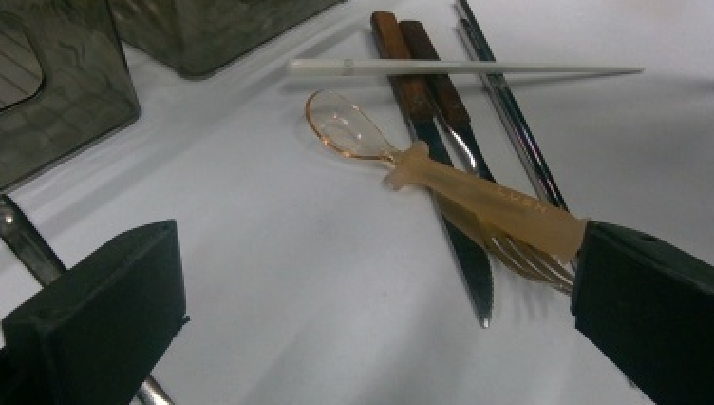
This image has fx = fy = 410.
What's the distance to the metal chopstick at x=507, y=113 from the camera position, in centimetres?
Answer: Depth: 23.3 centimetres.
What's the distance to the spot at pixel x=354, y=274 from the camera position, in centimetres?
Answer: Depth: 15.6 centimetres.
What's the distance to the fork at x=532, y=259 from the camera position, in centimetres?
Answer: Depth: 16.4 centimetres.
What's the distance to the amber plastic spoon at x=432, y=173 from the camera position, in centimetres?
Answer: Depth: 18.2 centimetres.
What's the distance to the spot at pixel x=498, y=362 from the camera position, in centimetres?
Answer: Depth: 14.3 centimetres.
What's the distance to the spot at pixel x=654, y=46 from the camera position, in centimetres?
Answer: Depth: 32.0 centimetres.
